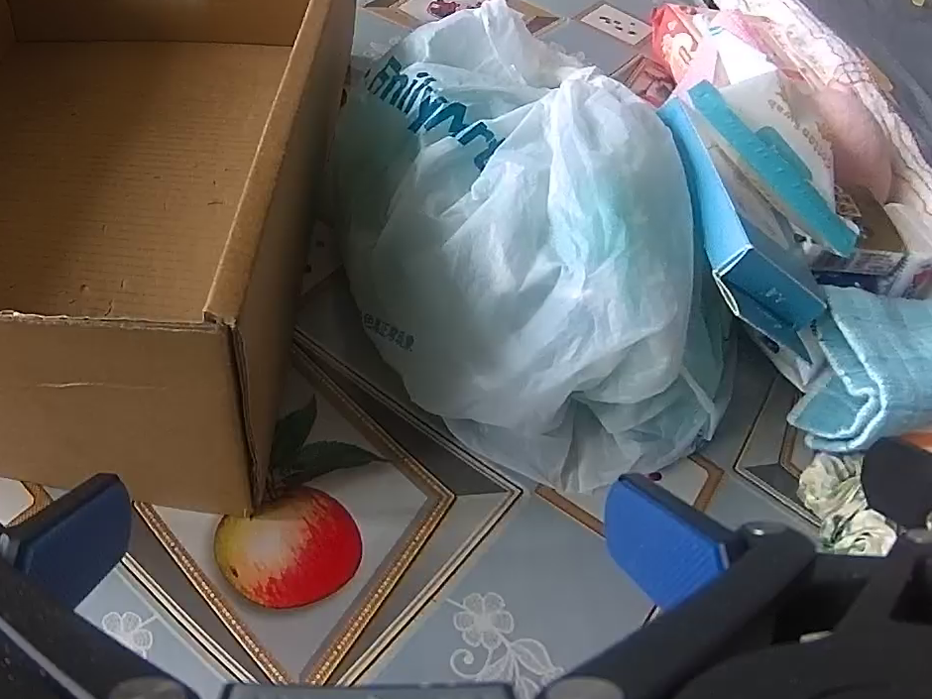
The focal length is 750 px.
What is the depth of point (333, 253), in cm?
37.3
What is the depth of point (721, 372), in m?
0.306
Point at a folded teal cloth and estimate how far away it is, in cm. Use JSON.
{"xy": [906, 365], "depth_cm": 27.5}
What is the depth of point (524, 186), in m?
0.280
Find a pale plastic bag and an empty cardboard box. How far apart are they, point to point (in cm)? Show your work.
Pale plastic bag: at (520, 269), depth ≈ 26.9 cm
Empty cardboard box: at (43, 187), depth ≈ 40.9 cm
Difference in the image plane ≈ 25.6 cm
Depth difference = 40.9 − 26.9 = 14.0 cm
Distance = √(difference in the image plane² + depth difference²) = √(25.6² + 14.0²) = 29.2 cm
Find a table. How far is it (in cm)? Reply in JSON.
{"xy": [419, 583], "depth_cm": 26.5}
